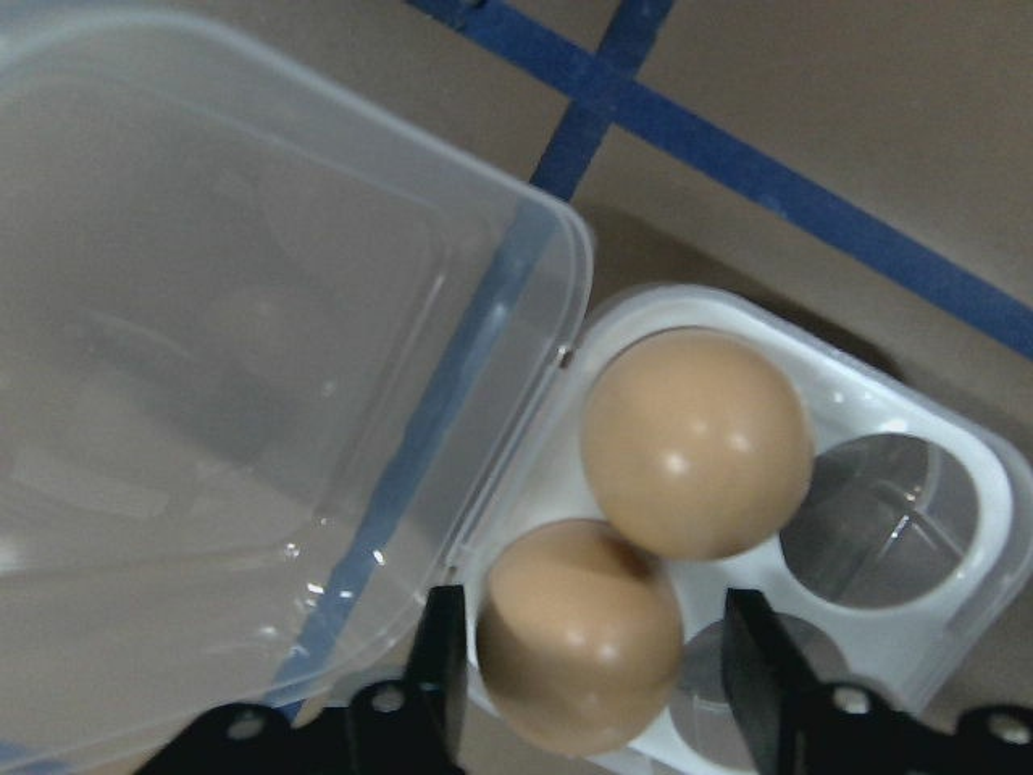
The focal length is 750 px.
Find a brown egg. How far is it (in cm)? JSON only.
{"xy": [578, 625], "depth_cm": 13.4}
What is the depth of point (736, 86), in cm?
16.0
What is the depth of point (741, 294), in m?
0.17
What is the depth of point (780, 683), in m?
0.11
